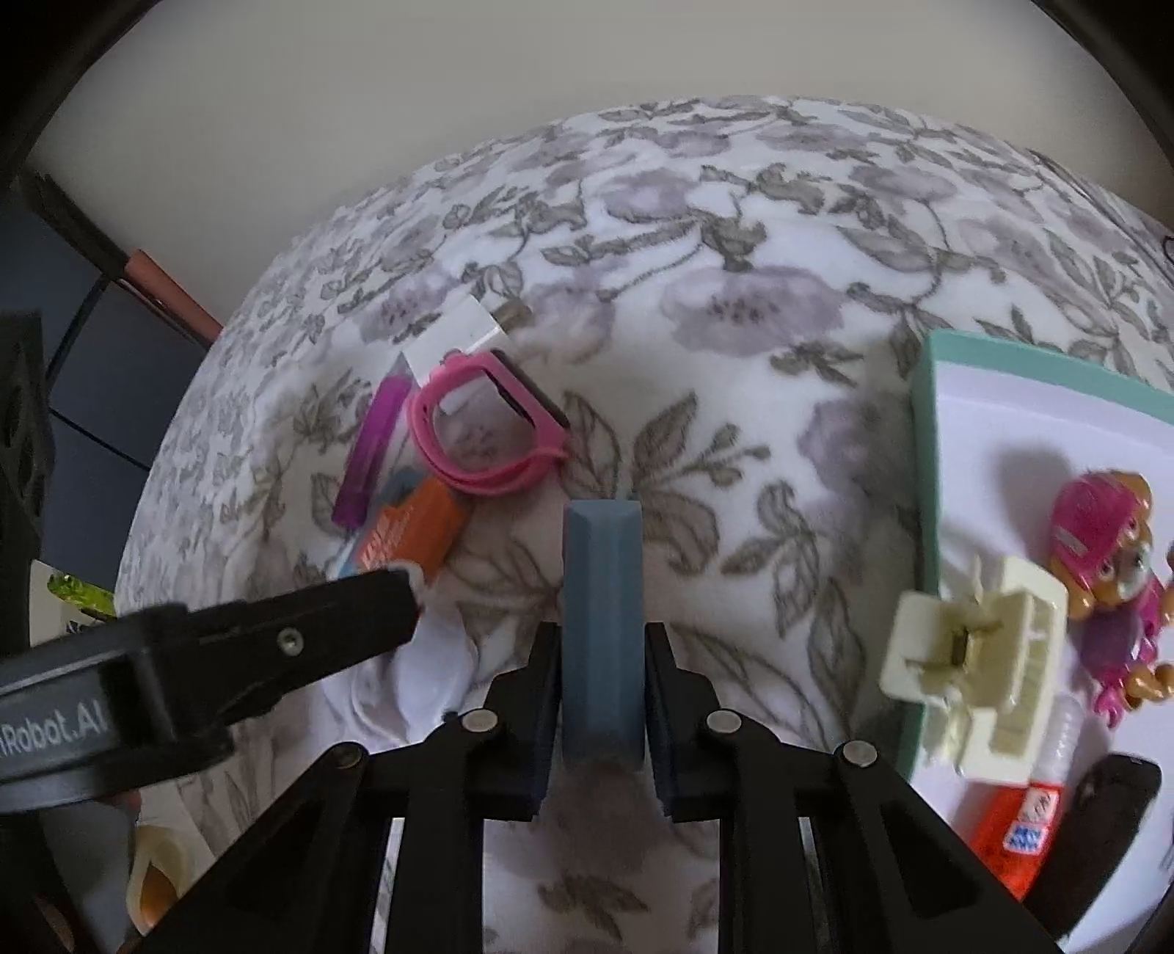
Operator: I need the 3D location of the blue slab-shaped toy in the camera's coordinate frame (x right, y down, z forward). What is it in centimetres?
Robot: (0.2, 1.6, 10.3)
